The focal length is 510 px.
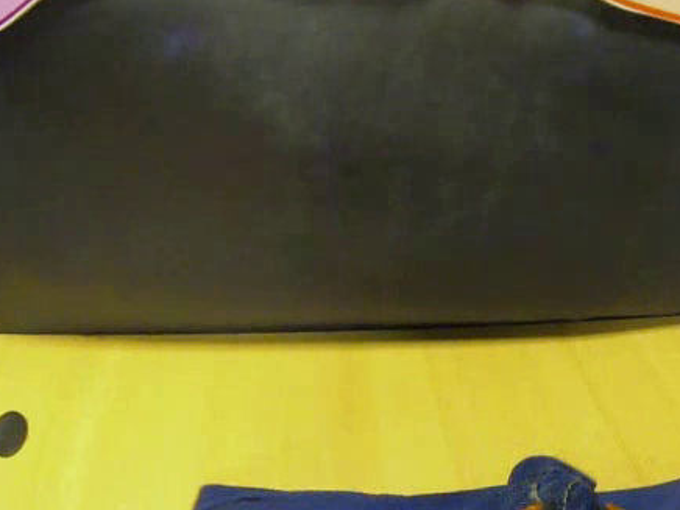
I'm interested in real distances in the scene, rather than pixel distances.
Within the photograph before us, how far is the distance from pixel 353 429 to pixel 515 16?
34.7cm

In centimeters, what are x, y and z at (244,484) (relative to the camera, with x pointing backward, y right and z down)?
(-33.3, -8.8, 17.8)

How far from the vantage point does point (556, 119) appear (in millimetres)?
313

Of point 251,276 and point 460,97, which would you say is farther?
point 251,276

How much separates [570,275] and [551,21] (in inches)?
9.83

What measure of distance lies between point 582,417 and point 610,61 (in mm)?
315

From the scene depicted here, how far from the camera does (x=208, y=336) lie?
48.3 centimetres

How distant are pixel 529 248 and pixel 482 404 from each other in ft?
0.494

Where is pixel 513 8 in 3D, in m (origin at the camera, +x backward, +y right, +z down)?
(-0.266, 0.087, -0.176)

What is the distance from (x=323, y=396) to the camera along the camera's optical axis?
40.4 centimetres

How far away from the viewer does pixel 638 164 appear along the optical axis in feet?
1.079

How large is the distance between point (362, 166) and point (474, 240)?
0.115 metres

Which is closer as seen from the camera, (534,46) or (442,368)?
(534,46)

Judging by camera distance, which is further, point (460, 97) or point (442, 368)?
point (442, 368)

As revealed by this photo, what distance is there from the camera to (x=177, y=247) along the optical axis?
0.389m

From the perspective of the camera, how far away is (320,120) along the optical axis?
32.0 centimetres

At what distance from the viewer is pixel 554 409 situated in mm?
359

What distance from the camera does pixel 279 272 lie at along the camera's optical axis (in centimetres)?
40.3

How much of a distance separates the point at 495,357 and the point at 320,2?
355mm

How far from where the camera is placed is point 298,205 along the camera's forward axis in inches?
14.26

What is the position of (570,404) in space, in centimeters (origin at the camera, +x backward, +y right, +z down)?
(-36.2, 18.3, 14.2)
